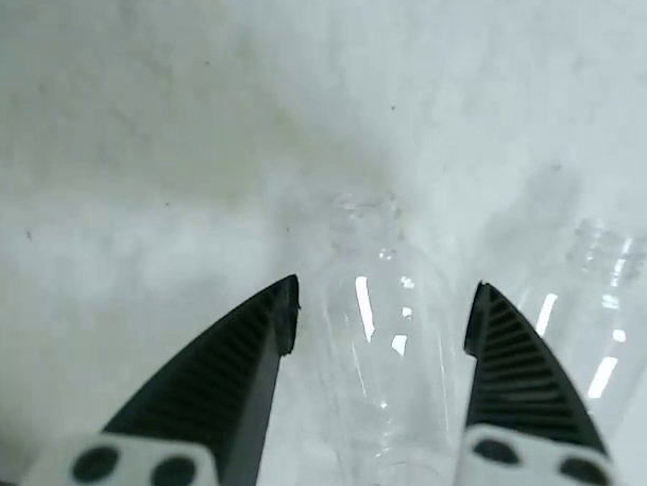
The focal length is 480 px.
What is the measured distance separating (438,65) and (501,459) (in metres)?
0.11

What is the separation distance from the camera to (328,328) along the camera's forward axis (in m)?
0.16

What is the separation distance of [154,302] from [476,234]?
0.340 feet

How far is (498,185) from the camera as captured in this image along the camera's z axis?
0.15 meters

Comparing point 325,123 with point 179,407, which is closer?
point 179,407

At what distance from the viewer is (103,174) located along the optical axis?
0.457 feet

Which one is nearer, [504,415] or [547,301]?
[504,415]

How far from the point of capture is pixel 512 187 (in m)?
0.15

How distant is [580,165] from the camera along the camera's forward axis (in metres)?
0.15

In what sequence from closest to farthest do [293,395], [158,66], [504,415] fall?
[504,415], [158,66], [293,395]

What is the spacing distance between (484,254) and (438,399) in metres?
0.06

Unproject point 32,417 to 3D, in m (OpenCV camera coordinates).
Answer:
(-0.097, 0.058, 0.162)

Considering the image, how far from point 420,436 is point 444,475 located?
0.02 metres

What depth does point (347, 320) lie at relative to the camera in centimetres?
15.8

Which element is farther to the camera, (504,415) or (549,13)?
(549,13)

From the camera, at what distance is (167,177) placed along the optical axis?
0.14m

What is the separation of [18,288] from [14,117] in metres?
0.05

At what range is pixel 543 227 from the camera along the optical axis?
0.497 feet

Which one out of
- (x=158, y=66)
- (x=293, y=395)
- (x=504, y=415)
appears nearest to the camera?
(x=504, y=415)

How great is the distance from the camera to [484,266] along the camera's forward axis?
0.15 metres

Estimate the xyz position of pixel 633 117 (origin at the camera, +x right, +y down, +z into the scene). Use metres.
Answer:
(0.095, -0.038, 0.144)

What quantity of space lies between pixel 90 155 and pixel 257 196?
0.155 feet

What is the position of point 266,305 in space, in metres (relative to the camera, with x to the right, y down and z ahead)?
(-0.015, 0.016, 0.122)
